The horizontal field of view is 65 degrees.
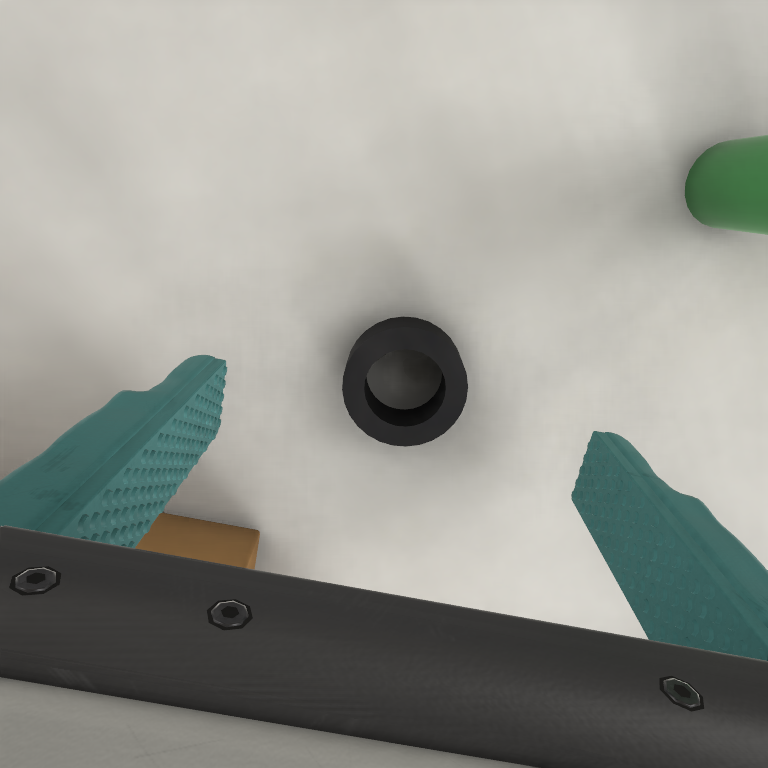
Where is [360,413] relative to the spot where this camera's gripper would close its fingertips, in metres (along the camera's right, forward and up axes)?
(-0.014, 0.011, 0.005)

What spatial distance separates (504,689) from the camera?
6.3 centimetres

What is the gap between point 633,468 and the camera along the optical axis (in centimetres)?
16.0

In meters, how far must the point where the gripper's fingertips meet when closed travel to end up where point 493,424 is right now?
0.043

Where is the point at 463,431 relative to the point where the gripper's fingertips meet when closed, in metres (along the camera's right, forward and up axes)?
(0.022, 0.029, -0.002)

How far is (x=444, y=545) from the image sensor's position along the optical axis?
0.229 metres

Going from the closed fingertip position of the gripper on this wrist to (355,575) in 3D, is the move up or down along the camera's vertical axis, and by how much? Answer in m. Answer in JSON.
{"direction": "down", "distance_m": 0.059}

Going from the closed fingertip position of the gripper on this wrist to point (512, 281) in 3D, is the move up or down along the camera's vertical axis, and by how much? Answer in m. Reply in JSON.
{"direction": "up", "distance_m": 0.048}

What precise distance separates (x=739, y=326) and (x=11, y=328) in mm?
244

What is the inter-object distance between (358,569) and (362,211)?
0.132m

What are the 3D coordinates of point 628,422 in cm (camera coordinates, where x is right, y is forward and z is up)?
(8.5, 21.2, -1.3)

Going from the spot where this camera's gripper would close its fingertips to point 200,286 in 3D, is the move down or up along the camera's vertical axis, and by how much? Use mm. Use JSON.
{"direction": "up", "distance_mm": 46}

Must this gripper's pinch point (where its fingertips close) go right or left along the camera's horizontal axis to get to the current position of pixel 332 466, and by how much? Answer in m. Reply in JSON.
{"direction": "left", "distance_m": 0.025}

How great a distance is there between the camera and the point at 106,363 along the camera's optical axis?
209mm

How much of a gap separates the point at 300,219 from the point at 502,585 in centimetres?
15.4

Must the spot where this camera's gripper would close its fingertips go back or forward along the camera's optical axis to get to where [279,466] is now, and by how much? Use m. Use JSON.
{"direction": "forward", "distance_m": 0.035}

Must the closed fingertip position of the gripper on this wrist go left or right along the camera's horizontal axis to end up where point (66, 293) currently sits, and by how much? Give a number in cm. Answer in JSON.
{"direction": "left", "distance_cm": 11.1}

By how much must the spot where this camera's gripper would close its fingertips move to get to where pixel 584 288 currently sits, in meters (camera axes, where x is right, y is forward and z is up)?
(0.059, 0.013, 0.046)

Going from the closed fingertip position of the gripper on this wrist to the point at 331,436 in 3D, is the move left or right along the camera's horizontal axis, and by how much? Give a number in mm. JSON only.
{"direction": "left", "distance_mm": 25}

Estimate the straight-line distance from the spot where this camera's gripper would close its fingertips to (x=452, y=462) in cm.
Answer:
4.0
